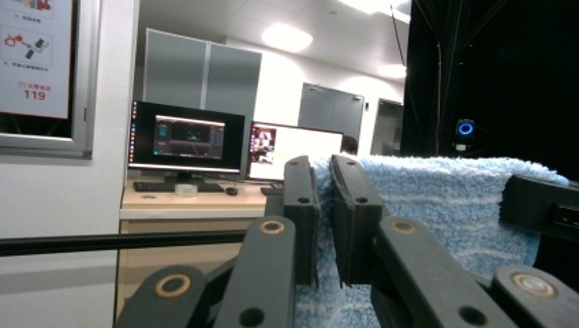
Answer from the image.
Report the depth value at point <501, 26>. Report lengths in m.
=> 1.32 m
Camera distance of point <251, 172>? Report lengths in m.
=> 1.80 m
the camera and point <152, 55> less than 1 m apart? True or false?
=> false
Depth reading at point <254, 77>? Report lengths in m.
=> 2.00 m
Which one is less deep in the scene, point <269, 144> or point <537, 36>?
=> point <537, 36>
